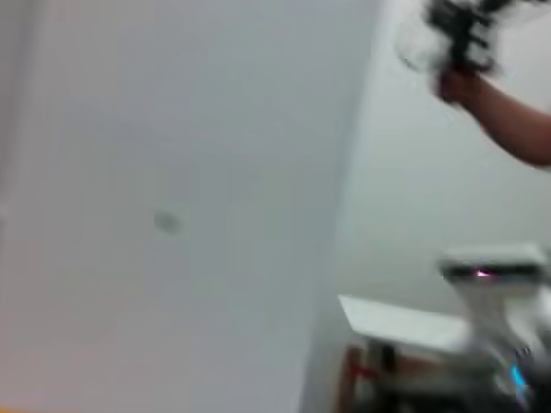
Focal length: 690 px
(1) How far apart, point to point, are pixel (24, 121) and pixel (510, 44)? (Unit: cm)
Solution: ~243.0cm
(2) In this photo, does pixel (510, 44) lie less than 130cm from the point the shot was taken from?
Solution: no
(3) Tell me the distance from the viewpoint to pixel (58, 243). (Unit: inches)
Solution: ~31.7in
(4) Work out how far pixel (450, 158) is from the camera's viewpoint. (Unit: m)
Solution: ~2.771m
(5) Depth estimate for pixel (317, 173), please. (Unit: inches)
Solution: ~31.9in
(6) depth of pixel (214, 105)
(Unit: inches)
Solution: ~31.3in
